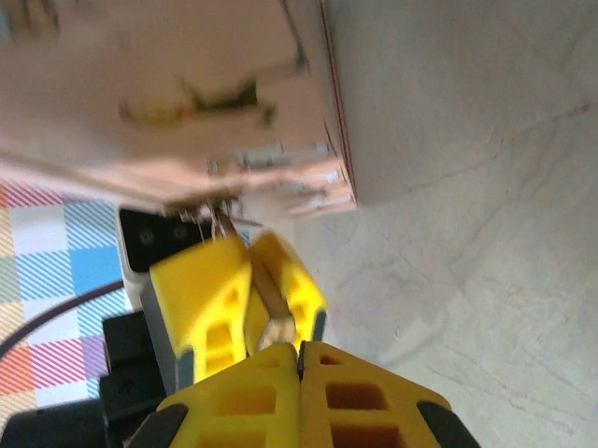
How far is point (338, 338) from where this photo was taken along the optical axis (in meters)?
0.323

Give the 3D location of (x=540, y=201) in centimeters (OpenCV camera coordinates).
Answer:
(8.7, -0.9, 12.9)

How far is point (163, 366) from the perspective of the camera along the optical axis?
0.133 metres

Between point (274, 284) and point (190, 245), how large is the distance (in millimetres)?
97

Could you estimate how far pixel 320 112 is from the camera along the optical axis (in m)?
0.097

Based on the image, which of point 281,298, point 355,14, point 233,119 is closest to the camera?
point 233,119

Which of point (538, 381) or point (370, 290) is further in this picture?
point (370, 290)

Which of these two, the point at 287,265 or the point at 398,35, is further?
the point at 398,35

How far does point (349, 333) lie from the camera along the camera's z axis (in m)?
0.299

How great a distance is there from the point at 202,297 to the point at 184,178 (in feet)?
0.127

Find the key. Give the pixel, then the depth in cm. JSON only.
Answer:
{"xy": [277, 327], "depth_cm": 11.2}

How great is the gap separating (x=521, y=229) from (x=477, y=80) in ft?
0.208

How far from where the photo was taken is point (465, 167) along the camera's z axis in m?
0.162

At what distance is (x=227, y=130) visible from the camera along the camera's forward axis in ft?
0.308

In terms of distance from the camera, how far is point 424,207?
0.192 m

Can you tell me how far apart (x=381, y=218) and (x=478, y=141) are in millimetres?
90

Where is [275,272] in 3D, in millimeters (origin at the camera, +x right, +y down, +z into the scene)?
(-6, 16, 123)

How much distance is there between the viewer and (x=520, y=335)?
0.142m
